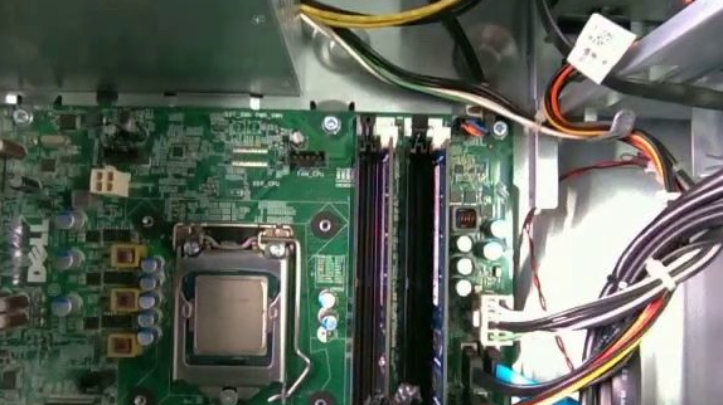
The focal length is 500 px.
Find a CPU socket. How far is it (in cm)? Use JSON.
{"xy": [236, 269], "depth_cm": 20.7}
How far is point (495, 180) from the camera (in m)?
0.216
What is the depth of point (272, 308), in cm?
20.6
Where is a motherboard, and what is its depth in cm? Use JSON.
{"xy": [193, 286], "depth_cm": 20.6}
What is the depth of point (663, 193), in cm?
17.8
